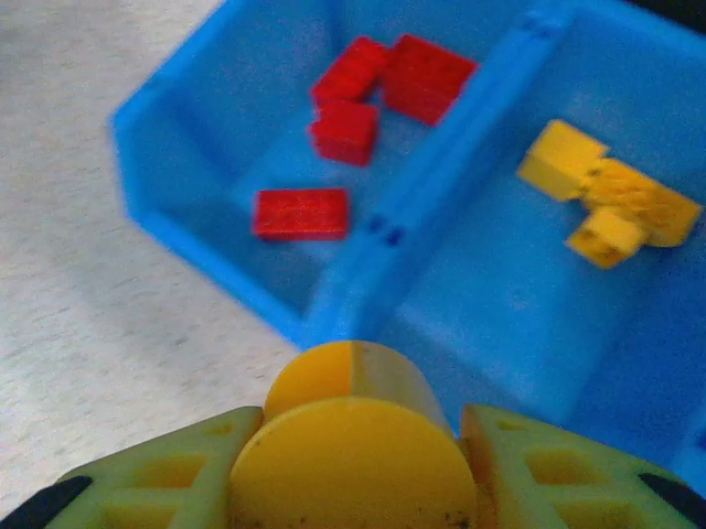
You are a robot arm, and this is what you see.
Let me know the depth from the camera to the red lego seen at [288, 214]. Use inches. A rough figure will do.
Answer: About 12 in.
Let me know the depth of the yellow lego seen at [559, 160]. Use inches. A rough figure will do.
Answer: About 11 in.
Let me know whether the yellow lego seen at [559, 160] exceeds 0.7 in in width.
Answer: Yes.
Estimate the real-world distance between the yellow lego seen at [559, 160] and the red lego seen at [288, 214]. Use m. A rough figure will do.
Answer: About 0.18 m.
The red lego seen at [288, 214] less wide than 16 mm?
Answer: No.
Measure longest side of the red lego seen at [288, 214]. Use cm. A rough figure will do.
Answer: About 6 cm.
